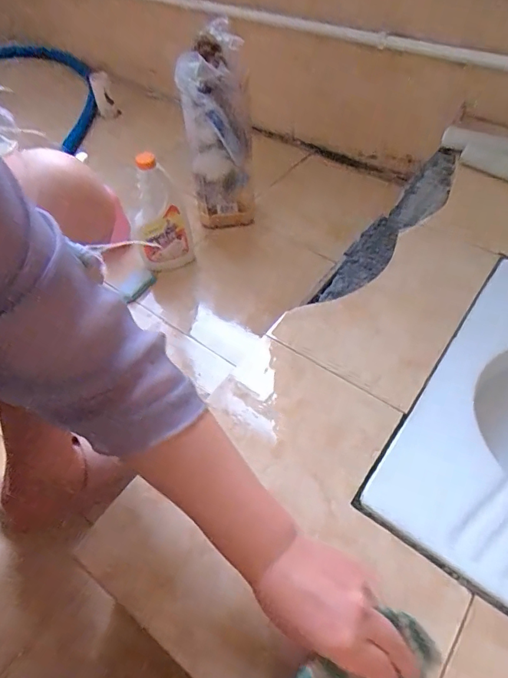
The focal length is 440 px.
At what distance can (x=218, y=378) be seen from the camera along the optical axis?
0.493 meters

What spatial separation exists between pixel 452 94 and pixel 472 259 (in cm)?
41.7

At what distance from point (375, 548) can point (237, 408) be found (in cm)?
18.6

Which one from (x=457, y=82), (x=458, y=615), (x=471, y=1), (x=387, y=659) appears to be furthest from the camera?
(x=457, y=82)

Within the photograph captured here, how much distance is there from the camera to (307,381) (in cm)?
49.6

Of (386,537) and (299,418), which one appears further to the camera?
(299,418)

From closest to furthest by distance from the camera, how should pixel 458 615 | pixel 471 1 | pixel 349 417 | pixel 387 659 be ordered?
pixel 387 659 < pixel 458 615 < pixel 349 417 < pixel 471 1

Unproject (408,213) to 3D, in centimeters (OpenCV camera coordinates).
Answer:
(24.0, -19.5, 69.4)

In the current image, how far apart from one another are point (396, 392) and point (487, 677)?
0.808 ft

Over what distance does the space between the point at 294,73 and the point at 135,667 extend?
1.094 meters

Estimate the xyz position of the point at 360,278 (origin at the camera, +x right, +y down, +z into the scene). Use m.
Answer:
(0.143, -0.081, 0.598)

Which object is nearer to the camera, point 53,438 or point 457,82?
point 53,438

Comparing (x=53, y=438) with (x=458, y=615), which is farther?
(x=53, y=438)

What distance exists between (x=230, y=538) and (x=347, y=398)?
21.9 cm

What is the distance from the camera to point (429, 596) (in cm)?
36.2

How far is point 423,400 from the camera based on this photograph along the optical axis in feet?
1.574

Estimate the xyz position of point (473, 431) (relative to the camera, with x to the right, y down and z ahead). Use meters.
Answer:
(0.227, 0.096, 0.459)

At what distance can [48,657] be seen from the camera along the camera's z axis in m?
0.501

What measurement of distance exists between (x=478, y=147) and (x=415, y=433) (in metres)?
0.536

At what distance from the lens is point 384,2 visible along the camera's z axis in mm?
820

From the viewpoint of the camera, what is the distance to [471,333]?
52.5 centimetres

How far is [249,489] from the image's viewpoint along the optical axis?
31.9cm

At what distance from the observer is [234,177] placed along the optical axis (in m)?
0.832
